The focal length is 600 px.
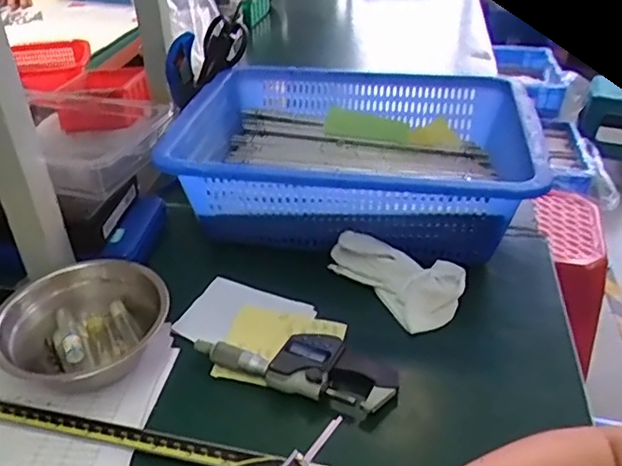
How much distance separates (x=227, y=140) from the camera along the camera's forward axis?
27.10 inches

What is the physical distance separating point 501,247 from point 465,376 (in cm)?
13.8

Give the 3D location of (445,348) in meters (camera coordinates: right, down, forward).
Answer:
(0.110, 0.094, 0.492)

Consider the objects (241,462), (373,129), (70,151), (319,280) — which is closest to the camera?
(241,462)

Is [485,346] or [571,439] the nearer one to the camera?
[571,439]

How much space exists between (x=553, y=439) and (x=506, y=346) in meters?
0.15

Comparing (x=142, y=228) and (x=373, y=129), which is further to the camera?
(x=373, y=129)

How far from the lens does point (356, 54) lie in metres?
2.48

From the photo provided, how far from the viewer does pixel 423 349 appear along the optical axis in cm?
49.6

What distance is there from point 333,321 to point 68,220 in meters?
0.24

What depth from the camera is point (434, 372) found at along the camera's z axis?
0.48m

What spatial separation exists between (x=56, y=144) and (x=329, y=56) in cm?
196.8

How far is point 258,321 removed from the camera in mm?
512

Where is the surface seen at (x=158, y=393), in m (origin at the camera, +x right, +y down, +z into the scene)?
(-0.116, 0.123, 0.461)

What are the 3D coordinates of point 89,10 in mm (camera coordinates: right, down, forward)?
(-468, -471, 1277)

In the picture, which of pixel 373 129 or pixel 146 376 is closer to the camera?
pixel 146 376

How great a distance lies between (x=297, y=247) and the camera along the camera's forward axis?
0.58 meters

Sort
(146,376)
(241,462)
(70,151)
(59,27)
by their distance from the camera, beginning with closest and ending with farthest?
(241,462)
(146,376)
(70,151)
(59,27)

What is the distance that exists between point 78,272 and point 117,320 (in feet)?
0.17

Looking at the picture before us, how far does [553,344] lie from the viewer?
1.574 feet

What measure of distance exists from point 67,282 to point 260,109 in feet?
1.07

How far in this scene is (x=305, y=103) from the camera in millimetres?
713

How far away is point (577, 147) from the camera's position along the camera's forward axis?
5.624ft
